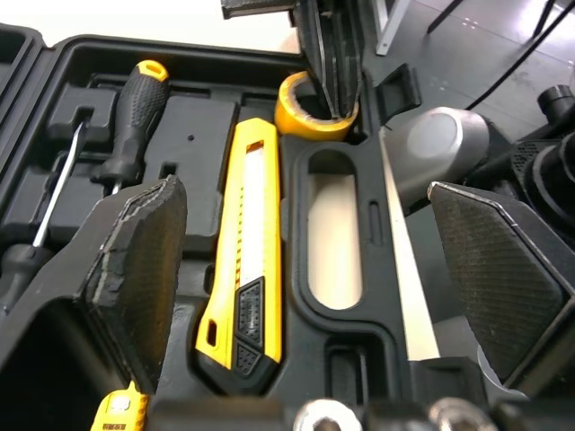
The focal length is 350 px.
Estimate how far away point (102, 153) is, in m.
0.205
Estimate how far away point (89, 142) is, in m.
0.206
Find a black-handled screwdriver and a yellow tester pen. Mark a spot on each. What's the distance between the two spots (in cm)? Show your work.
Black-handled screwdriver: pixel (142, 99), depth ≈ 21.3 cm
Yellow tester pen: pixel (238, 341), depth ≈ 15.5 cm
Gap in the image plane ≈ 14.3 cm
Depth gap = 21.3 - 15.5 = 5.8 cm
Straight-line distance = √(gap in the image plane² + depth gap²) = √(14.3² + 5.8²) = 15.4 cm
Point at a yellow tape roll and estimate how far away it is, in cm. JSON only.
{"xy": [292, 118], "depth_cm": 20.6}
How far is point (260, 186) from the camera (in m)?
0.196
